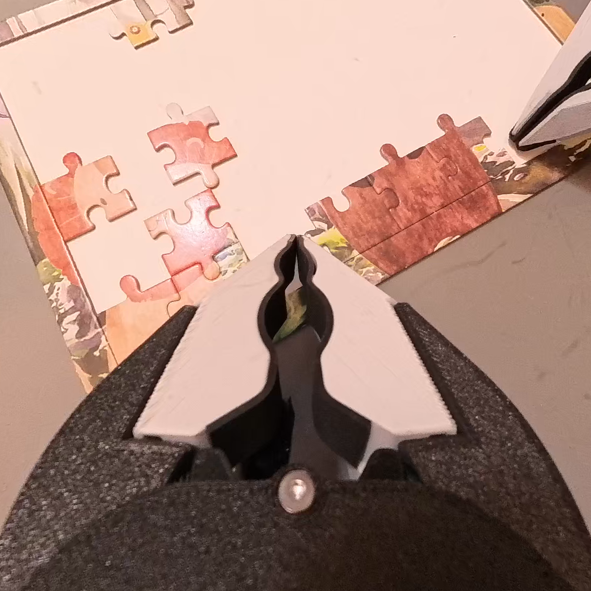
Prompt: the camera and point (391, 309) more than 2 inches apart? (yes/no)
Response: Yes

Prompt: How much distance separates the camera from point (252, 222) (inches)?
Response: I'd estimate 6.1 inches.

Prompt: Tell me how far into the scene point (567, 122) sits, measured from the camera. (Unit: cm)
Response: Close to 13.9 centimetres.

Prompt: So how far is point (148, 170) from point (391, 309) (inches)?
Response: The distance is about 5.2 inches.

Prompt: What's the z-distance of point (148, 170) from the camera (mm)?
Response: Looks like 159 millimetres.

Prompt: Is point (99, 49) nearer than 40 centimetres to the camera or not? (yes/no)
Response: Yes

